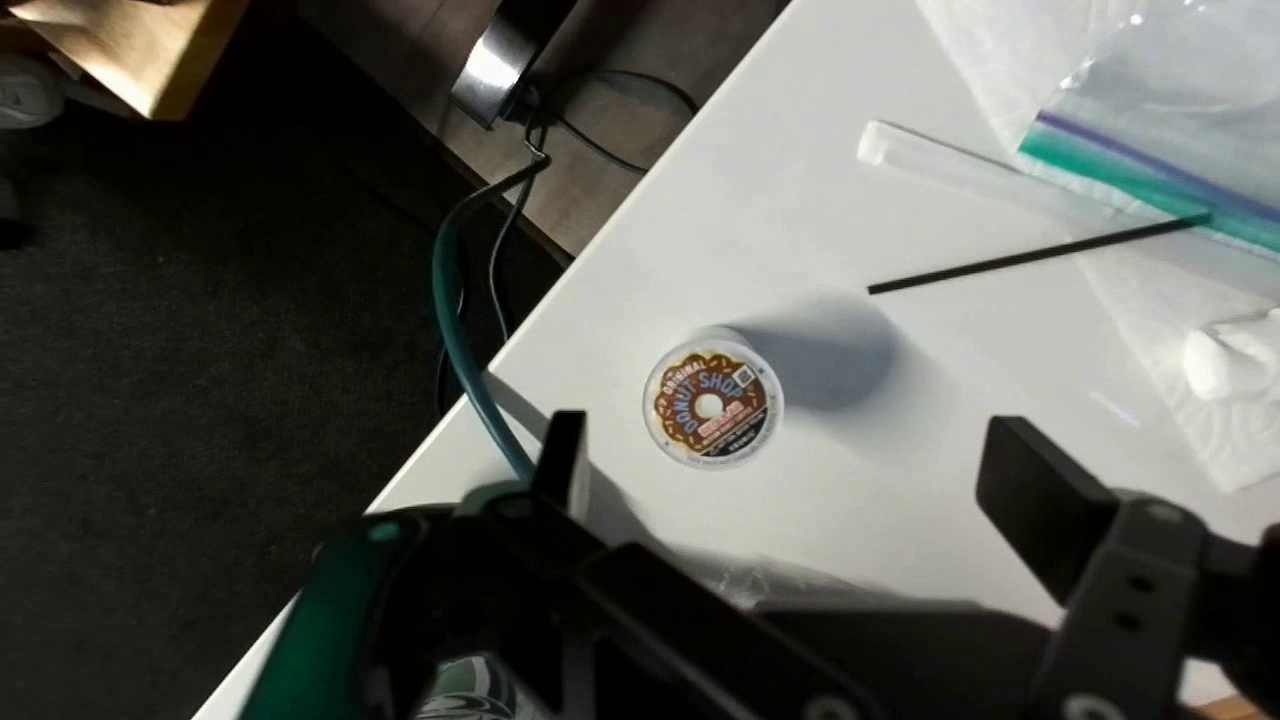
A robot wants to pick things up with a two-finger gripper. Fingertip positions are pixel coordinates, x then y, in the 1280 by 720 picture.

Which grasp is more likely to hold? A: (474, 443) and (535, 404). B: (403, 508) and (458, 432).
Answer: A

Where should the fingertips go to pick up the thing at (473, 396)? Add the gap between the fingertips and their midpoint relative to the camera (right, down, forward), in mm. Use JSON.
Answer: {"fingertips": [[474, 435], [523, 397]], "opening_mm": 30, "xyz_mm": [-64, 23, 317]}

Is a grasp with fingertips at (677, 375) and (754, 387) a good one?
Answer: No

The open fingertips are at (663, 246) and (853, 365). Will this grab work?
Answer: No

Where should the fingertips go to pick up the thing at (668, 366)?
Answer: [[625, 371], [808, 392]]

